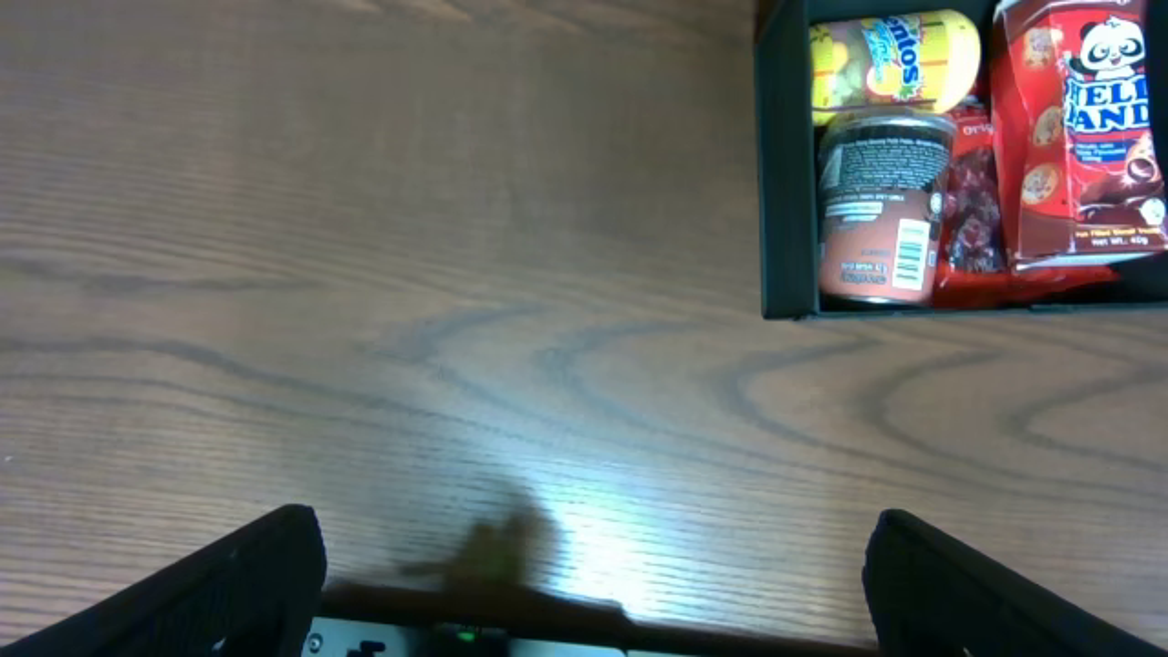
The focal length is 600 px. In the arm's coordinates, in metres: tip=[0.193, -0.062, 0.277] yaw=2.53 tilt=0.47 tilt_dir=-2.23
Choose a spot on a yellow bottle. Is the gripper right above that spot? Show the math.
Yellow bottle: at (898, 61)
Spot straight below the gripper: (576, 387)
Error right in the image ≈ 0.176 m
Error up in the image ≈ 0.186 m
Image right, in the arm's axes = (cos(yaw), sin(yaw)) = (cos(2.53), sin(2.53)) = (-0.819, 0.574)
Image up, in the arm's axes = (-sin(yaw), cos(yaw)) = (-0.574, -0.819)
Move = error right × image right + error up × image up = 0.176 × (-0.819, 0.574) + 0.186 × (-0.574, -0.819) = (-0.251, -0.051) m
New position = tip + move = (0.193, -0.062) + (-0.251, -0.051) = (-0.058, -0.113) m
Length of the move = √((-0.251)² + (-0.051)²) = 0.256 m
Lined up (within 0.02 m)? 0.256 ≥ 0.02, so no
